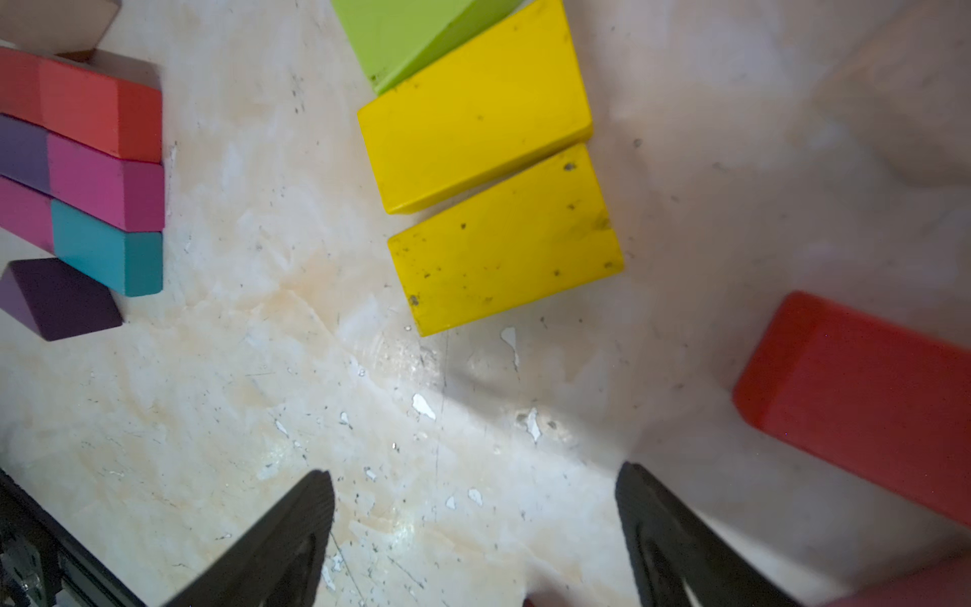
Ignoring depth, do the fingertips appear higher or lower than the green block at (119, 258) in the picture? lower
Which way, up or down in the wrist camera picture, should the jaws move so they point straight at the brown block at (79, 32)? up
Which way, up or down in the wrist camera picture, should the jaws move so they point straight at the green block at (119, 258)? up
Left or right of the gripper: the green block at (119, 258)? left
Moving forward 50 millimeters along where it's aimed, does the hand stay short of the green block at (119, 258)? yes
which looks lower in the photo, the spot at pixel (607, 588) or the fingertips the spot at pixel (607, 588)
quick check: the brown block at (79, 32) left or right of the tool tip left
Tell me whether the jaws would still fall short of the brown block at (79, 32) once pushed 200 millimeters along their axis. no
